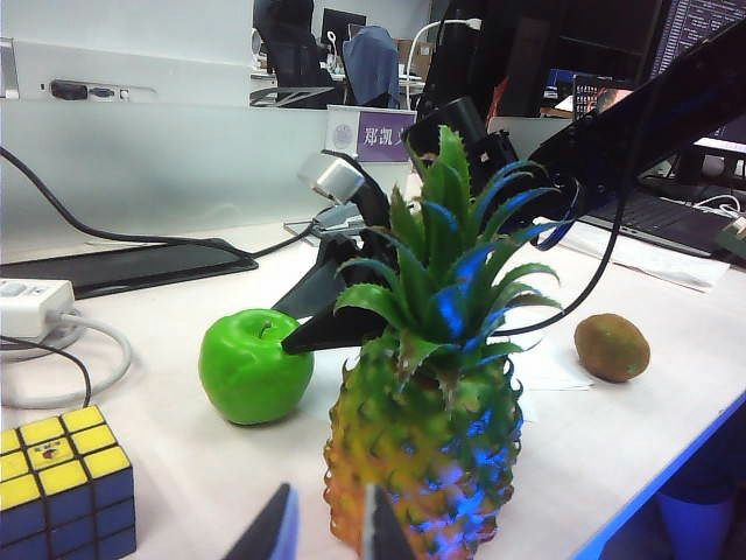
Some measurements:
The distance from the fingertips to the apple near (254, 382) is 27 centimetres.
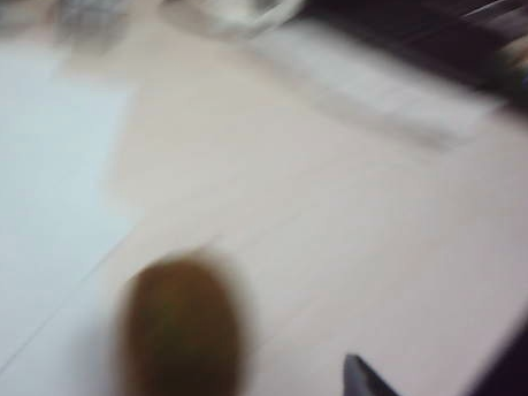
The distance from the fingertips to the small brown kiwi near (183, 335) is 12 centimetres.
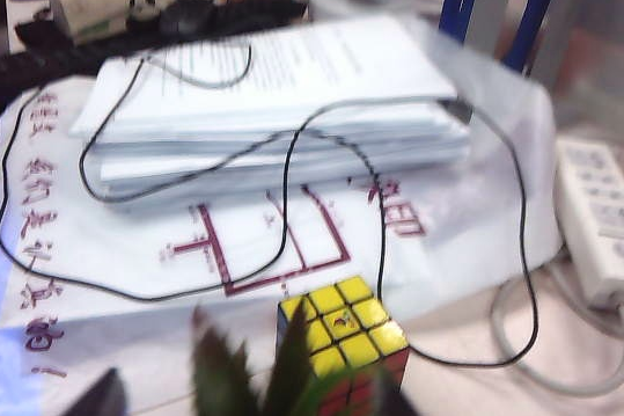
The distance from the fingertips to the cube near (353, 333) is 21 centimetres.
